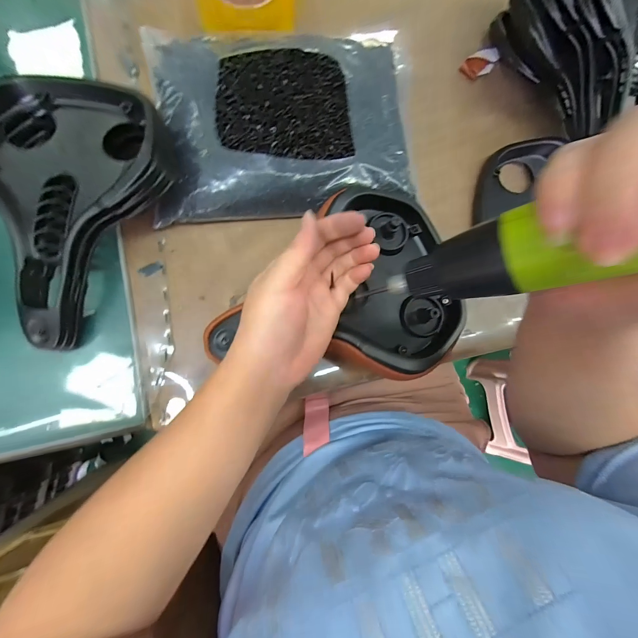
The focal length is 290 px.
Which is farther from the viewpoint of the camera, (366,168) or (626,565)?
(366,168)

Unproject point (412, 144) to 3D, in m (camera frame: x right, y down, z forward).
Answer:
(0.126, -0.237, 0.396)

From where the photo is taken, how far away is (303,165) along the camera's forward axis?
11.76 inches

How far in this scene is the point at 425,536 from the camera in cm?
15.3

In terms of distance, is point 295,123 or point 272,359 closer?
point 272,359

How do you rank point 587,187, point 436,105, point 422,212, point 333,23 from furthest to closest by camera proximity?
point 333,23, point 436,105, point 422,212, point 587,187

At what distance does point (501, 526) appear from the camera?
14.6 centimetres

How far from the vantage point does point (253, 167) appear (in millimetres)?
291

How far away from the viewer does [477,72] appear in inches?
15.23

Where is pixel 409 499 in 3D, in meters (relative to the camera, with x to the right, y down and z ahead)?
(0.057, 0.112, 0.182)

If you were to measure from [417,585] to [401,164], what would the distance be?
348mm

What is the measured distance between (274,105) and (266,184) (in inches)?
3.44

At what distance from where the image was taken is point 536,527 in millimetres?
142

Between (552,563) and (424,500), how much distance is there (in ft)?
0.20

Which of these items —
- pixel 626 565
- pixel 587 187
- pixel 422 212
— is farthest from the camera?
pixel 422 212

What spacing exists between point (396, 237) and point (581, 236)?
19.9cm

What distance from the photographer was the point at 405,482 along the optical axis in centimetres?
19.8

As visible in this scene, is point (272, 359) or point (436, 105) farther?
point (436, 105)

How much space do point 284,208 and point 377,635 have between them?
1.057 feet

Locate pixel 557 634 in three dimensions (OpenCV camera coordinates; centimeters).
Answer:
(9.4, 12.5, 11.5)

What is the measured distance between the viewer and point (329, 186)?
1.006ft

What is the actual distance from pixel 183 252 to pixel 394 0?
21.87 inches

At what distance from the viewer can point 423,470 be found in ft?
0.66
